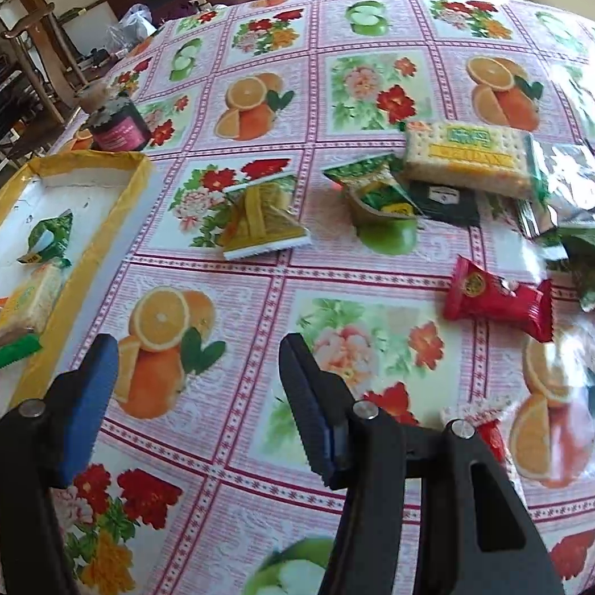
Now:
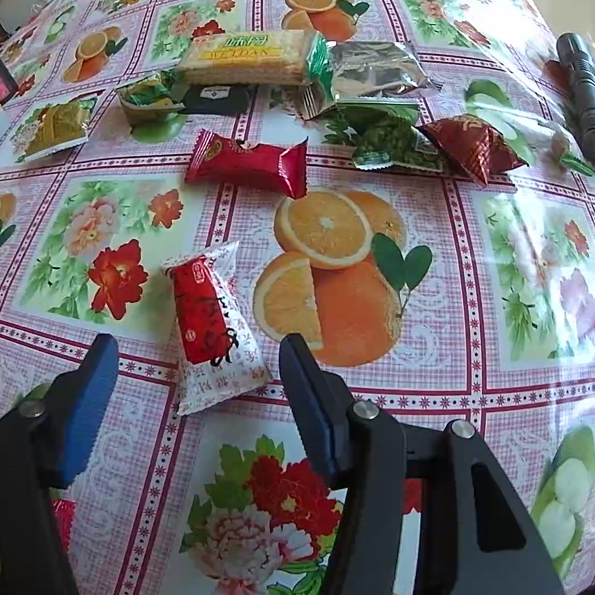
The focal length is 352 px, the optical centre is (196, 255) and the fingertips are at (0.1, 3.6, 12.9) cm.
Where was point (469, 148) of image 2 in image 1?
out of view
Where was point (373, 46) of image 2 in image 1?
[566, 150]
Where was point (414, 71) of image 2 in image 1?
out of view
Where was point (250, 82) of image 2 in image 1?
[477, 188]
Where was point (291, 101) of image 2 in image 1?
[509, 211]
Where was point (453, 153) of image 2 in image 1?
out of view
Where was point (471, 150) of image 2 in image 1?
out of view
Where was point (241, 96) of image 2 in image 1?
[471, 206]
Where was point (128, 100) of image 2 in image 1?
[363, 199]
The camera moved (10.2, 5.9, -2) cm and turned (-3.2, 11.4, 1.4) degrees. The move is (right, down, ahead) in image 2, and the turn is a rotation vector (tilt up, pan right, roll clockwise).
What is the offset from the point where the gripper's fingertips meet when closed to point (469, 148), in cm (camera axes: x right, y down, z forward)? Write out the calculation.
Match in image 1: out of view, so can't triangulate
Estimated depth: about 12.7 cm
Right of the camera: about 13.3 cm
Down from the camera: about -5.2 cm
From the fingertips = (right, down, depth) - fingertips = (13.3, -5.2, 12.7) - (0.1, 3.6, 12.9) = (13.2, -8.8, -0.2) cm
Between the fingers? no
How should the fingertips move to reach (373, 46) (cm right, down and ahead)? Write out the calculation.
Match in image 1: (566, 150)
Lens distortion: large, but it mostly cancels out here
Corrected for the turn = (566, 150) rotated by (3.2, -11.4, -1.4) degrees = (445, 140)
Shift in y = 140 - 46 = 94 px
Pixels from centre = 140 - 255 = -115 px
Depth = (focal length * move down - pixels from centre * move ahead) / shift = (352 * 5.9 - (-115) * (-2)) / 94 = (2076.8 - 230) / 94 = 1846.8 / 94 = 19.6 cm
Right of the camera: about 12.7 cm
Down from the camera: about -15.0 cm
From the fingertips = (right, down, depth) - fingertips = (12.7, -15.0, 19.6) - (0.1, 3.6, 12.9) = (12.6, -18.6, 6.7) cm
Between the fingers? no
